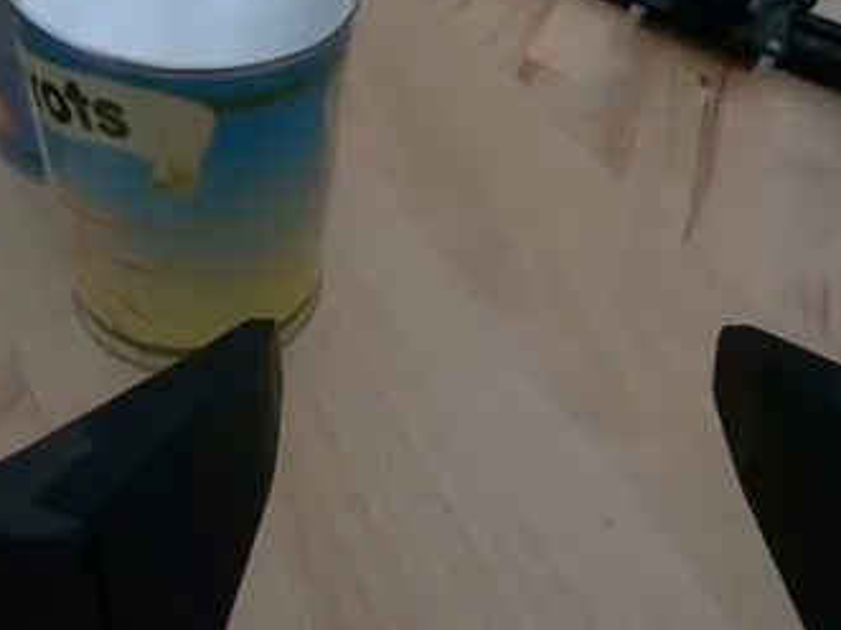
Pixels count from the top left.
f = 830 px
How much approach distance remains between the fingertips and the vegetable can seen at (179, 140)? about 58 millimeters
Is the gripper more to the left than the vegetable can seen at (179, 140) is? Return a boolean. false
